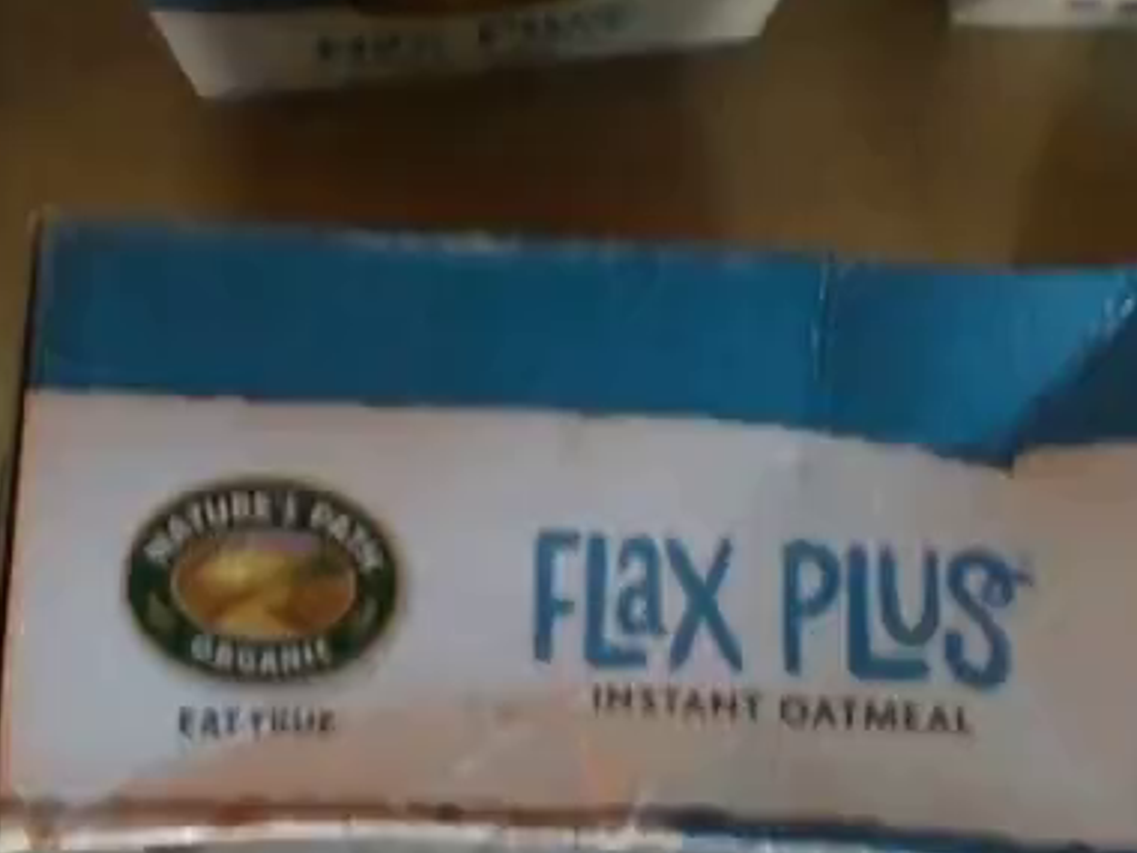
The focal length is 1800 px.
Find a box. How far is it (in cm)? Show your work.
Position in the image: (602, 546)
Edge pixels: (592, 841), (607, 246)
Apparent size = sqrt((607 - 592)^2 + (841 - 246)^2) = 595 px
Real size ≈ 6.3 cm
Distance = focal length * real size / apparent size = 1800 * 6.3 / 595 = 19.1 cm
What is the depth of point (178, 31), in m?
0.349
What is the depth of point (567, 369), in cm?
19.9
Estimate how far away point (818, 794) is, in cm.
18.9
